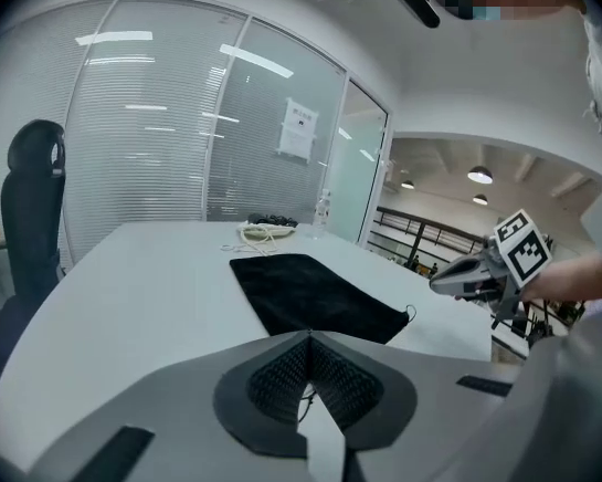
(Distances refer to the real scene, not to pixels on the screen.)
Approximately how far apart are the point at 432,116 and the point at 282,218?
8.097 feet

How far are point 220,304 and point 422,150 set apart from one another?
511.0 cm

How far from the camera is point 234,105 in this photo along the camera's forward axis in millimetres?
985

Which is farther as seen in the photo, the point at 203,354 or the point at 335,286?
the point at 335,286

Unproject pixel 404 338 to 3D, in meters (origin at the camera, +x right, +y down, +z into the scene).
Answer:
(0.177, 0.166, 0.227)

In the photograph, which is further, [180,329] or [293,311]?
[293,311]

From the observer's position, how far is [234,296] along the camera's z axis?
0.280m

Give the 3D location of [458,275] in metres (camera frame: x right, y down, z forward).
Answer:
(0.249, 0.052, 0.197)

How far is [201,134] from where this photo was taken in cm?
94.8

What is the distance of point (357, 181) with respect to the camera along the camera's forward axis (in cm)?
206.8

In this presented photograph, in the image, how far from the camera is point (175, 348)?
0.154 m

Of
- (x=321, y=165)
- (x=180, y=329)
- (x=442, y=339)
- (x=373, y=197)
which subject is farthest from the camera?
(x=373, y=197)

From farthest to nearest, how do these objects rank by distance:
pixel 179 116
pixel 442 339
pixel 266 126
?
pixel 266 126 > pixel 179 116 > pixel 442 339

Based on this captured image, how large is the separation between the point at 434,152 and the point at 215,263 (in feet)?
16.656

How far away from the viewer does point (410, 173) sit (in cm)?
421.7

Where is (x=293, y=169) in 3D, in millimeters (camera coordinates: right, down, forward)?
(-72, -638, 1434)

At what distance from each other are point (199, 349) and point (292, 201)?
1470mm

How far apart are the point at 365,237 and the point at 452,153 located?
10.574ft

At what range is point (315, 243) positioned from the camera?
0.681 m

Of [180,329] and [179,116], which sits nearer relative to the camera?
[180,329]

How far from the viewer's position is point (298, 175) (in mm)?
1482

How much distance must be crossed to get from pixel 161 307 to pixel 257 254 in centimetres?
29.4

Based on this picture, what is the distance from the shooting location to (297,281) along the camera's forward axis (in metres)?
0.357
